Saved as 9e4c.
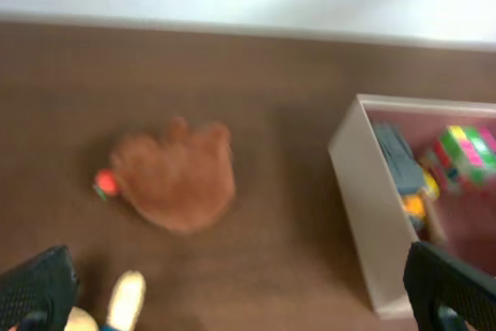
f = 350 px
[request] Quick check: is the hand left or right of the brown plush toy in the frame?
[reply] right
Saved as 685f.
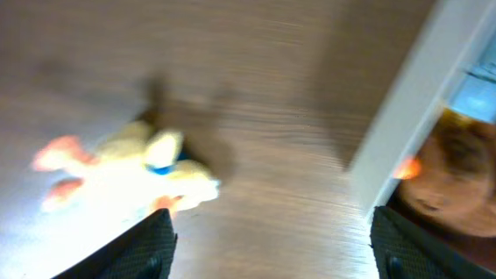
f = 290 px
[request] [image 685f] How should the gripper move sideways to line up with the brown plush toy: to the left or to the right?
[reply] right
